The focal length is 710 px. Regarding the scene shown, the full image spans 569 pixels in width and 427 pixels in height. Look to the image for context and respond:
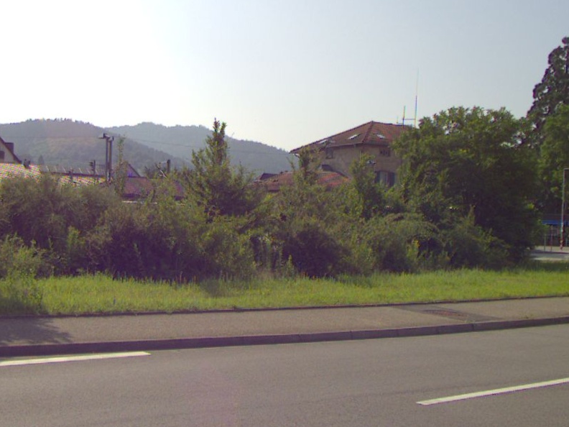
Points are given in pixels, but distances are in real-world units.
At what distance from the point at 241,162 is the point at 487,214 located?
568 inches

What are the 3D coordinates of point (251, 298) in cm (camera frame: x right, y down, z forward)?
(-64, 152, 1318)

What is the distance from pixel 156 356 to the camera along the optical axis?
8554mm

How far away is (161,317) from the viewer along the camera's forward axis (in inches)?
430

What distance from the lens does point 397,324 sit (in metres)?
12.2

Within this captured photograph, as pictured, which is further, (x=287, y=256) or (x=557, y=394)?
(x=287, y=256)

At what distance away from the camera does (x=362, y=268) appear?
854 inches

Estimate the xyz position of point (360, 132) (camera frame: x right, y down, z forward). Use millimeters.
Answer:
(6264, -6639, 63370)

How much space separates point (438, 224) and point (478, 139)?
5.79 m

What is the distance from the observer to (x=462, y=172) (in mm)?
31490

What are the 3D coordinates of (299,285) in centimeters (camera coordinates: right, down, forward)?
(27, 148, 1520)

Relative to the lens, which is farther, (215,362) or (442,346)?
(442,346)

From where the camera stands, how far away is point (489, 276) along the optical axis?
20947 millimetres

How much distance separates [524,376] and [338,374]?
2.08m

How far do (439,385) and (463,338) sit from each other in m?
3.96

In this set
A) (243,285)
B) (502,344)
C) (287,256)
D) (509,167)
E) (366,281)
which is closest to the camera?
(502,344)

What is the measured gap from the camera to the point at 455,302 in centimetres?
1563

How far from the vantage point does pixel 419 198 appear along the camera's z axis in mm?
28410

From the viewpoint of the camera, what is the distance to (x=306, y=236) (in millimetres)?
18764

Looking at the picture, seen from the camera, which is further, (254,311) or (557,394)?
(254,311)

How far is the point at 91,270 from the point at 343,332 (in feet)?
19.3

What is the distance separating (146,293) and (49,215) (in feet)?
17.4

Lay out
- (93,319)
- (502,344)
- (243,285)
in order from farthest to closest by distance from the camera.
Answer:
(243,285), (502,344), (93,319)
